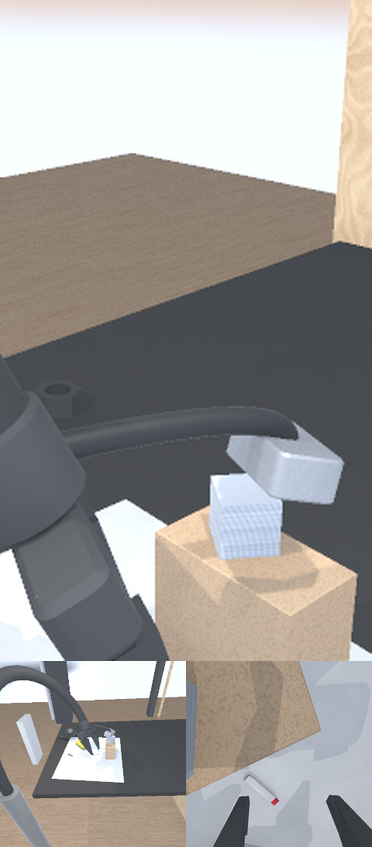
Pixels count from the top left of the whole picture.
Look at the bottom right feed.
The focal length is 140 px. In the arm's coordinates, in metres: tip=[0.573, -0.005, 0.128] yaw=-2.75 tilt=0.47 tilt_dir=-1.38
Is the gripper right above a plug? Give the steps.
Plug: at (261, 790)
Going straight down, the gripper lands at: (279, 782)
Gap right in the image ≈ -0.022 m
Gap up in the image ≈ -0.006 m
Image right, in the arm's axes = (cos(yaw), sin(yaw)) = (cos(-2.75), sin(-2.75)) = (-0.924, -0.382)
Image up, in the arm's axes = (-sin(yaw), cos(yaw)) = (0.382, -0.924)
Move = gap right × image right + gap up × image up = -0.022 × (-0.924, -0.382) + (-0.006) × (0.382, -0.924) = (0.018, 0.014) m
Target = tip + move = (0.573, -0.005) + (0.018, 0.014) = (0.591, 0.009) m
Distance to move = √(0.018² + 0.014²) = 0.023 m
Lined up (within 0.02 m)? 0.023 ≥ 0.02, so no
